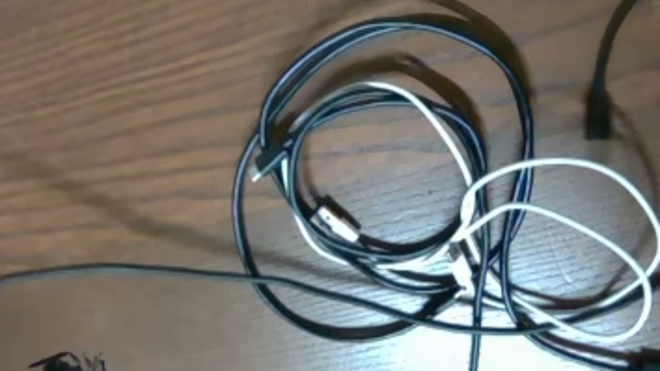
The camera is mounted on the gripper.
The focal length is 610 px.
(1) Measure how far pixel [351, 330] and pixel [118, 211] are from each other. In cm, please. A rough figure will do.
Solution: approximately 16 centimeters
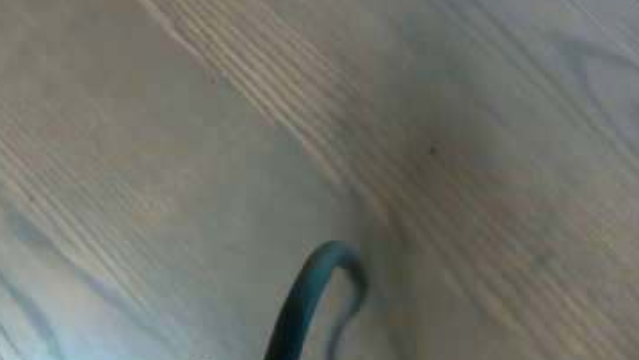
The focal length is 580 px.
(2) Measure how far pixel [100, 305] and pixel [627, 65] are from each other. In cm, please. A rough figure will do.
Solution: approximately 51 centimeters
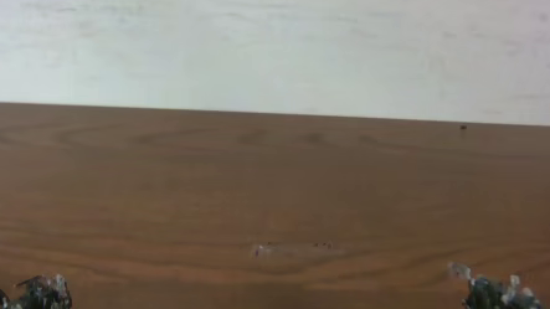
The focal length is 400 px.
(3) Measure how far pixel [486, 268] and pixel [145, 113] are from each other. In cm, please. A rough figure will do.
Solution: approximately 47 centimeters
